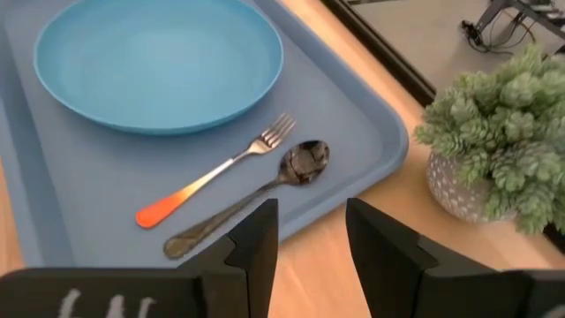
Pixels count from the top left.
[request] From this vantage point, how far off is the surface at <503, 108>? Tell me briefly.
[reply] Approximately 8.4 inches.
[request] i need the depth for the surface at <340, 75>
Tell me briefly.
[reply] It's roughly 14.0 inches from the lens.
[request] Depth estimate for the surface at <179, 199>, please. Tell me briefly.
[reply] 9.6 inches.
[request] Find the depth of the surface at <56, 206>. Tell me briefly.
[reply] 8.9 inches from the camera.
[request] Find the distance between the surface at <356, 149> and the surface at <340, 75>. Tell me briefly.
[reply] roughly 4.1 inches
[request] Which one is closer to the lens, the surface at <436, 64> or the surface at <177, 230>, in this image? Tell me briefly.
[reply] The surface at <177, 230> is nearer.
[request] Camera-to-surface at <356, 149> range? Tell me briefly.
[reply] 12.1 inches.
